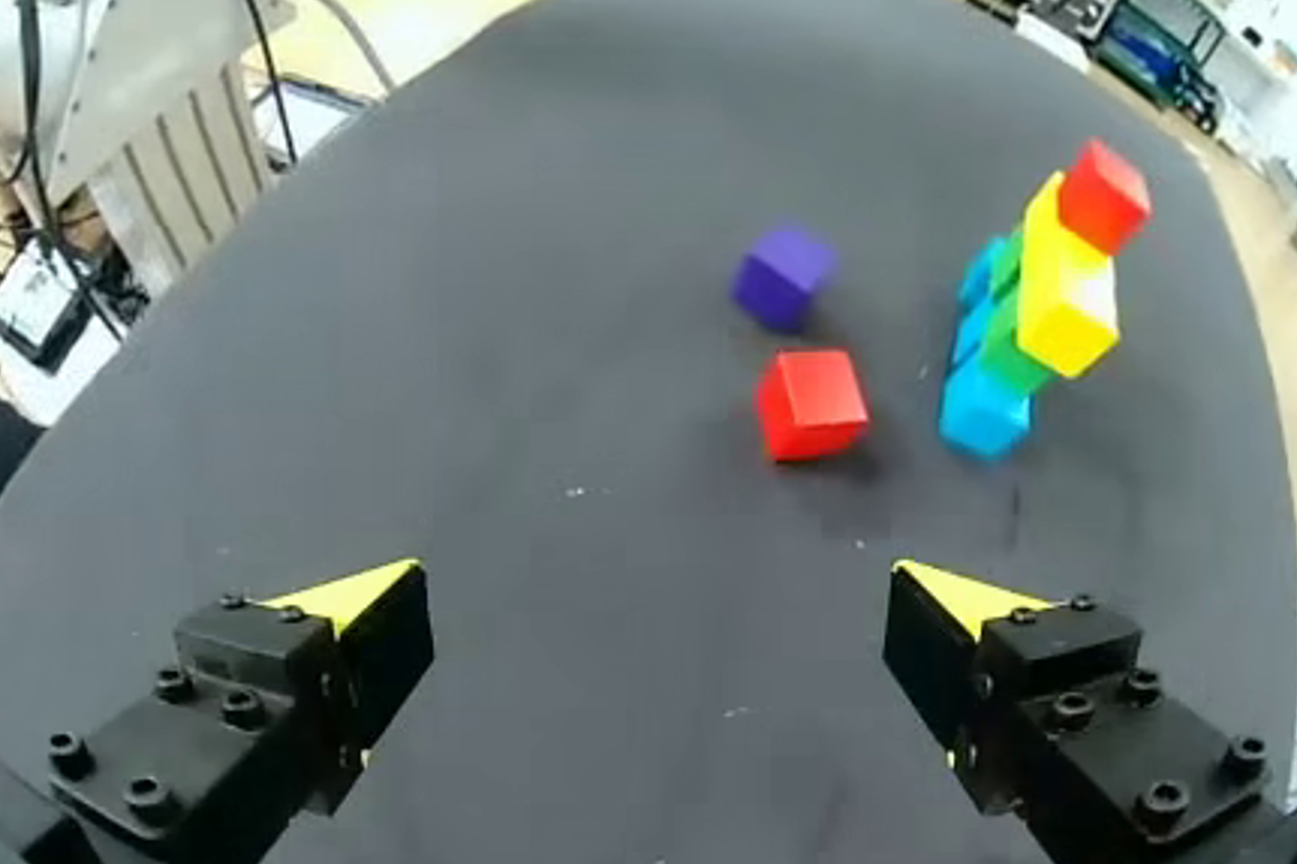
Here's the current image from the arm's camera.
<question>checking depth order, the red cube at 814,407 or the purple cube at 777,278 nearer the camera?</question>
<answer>the red cube</answer>
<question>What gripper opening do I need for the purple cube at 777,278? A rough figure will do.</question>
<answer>3cm</answer>
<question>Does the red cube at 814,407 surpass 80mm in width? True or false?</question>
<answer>false</answer>
